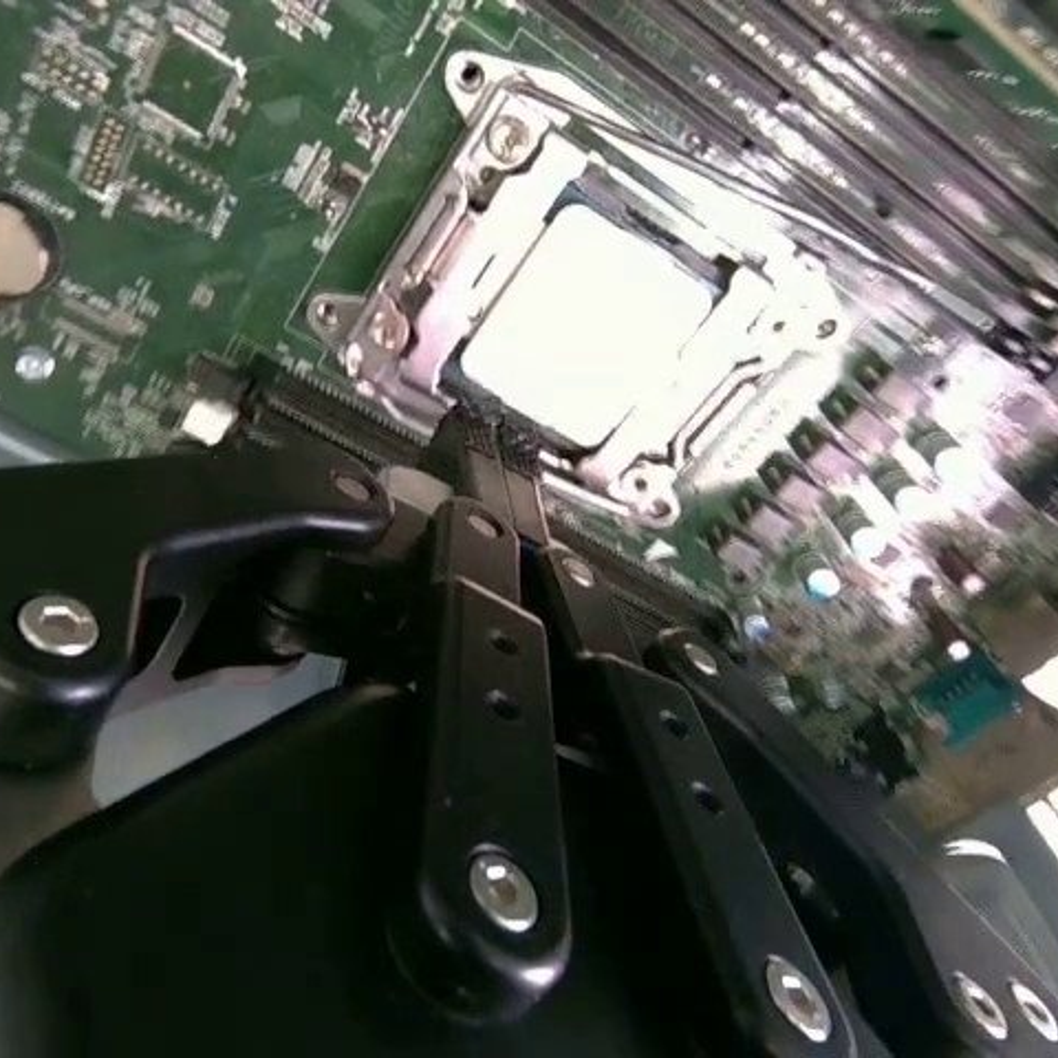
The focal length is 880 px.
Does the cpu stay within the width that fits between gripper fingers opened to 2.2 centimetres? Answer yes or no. no
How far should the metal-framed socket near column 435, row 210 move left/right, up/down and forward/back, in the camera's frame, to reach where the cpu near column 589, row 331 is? 3.3 centimetres right / 2.2 centimetres down / 0.9 centimetres forward
